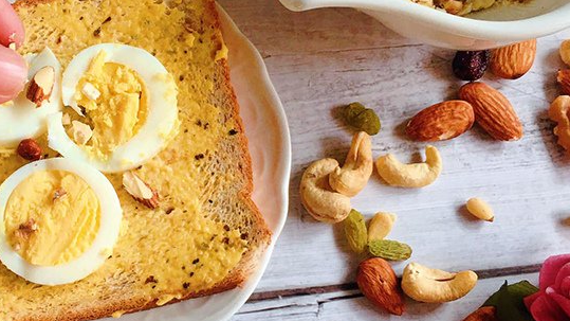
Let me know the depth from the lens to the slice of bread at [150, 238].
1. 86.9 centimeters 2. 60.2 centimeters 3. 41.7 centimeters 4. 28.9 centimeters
3. 41.7 centimeters

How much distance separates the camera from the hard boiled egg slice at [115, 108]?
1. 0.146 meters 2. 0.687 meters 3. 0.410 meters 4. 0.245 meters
3. 0.410 meters

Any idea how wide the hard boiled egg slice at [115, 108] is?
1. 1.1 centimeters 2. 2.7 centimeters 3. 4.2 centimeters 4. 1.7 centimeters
3. 4.2 centimeters

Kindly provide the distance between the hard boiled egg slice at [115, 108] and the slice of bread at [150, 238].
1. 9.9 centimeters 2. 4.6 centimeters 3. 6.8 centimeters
2. 4.6 centimeters

